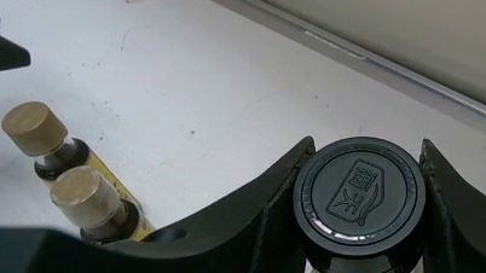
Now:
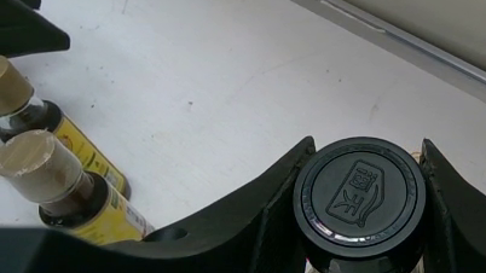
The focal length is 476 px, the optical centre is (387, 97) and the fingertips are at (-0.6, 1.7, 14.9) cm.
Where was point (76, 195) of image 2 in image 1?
[114, 220]
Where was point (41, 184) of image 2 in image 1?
[89, 212]
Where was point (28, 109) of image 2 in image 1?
[63, 147]
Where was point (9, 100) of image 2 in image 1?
[47, 142]
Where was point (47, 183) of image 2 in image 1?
[93, 211]
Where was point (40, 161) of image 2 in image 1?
[89, 192]
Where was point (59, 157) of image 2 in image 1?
[103, 188]
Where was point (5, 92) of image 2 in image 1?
[44, 134]
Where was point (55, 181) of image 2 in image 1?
[99, 209]
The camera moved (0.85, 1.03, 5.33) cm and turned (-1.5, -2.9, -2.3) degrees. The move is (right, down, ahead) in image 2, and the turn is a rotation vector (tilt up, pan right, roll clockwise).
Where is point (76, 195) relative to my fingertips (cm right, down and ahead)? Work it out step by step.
Match in image 1: (114, 220)
Lens distortion: small
Corrected for the turn = (114, 220) rotated by (1.5, 2.9, 2.3) degrees = (142, 193)
Shift in x = 142 - 76 = 66 px
Pixels from centre = 142 - 387 = -245 px
Depth = (focal length · move right - pixels from centre · move ahead) / shift = (476 · 0.85 - (-245) · 5.33) / 66 = (404.6 - (-1305.85)) / 66 = 1710.45 / 66 = 25.9 cm
Right of the camera ≈ -17.2 cm
Down from the camera ≈ 5.4 cm
From the fingertips = (right, down, depth) - fingertips = (-17.2, 5.4, 25.9) - (-0.6, 1.7, 14.9) = (-16.6, 3.7, 11.0) cm
Between the fingers? no
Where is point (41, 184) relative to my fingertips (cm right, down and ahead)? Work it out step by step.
Match in image 1: (89, 212)
Lens distortion: small
Corrected for the turn = (89, 212) rotated by (1.5, 2.9, 2.3) degrees = (119, 185)
Shift in x = 119 - 41 = 78 px
Pixels from centre = 119 - 387 = -268 px
Depth = (focal length · move right - pixels from centre · move ahead) / shift = (476 · 0.85 - (-268) · 5.33) / 78 = (404.6 - (-1428.44)) / 78 = 1833.04 / 78 = 23.5 cm
Right of the camera ≈ -17.3 cm
Down from the camera ≈ 4.4 cm
From the fingertips = (right, down, depth) - fingertips = (-17.3, 4.4, 23.5) - (-0.6, 1.7, 14.9) = (-16.7, 2.7, 8.6) cm
Between the fingers? no
